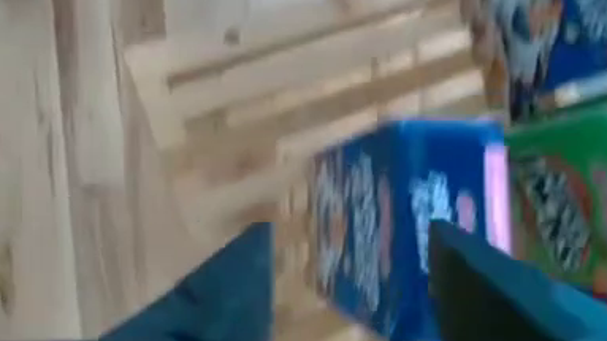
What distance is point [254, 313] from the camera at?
8.0 centimetres from the camera.
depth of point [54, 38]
I'd estimate 41.5 centimetres.
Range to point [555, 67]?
Approximately 24.9 centimetres.
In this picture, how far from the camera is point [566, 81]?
Depth: 24.7 centimetres.
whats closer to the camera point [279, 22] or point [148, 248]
Point [279, 22] is the nearer one.
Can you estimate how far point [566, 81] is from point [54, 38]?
Best guess: 37.6 centimetres.
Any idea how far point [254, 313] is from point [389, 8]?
Roughly 25.4 centimetres.
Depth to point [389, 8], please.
Somewhere near 29.8 centimetres.
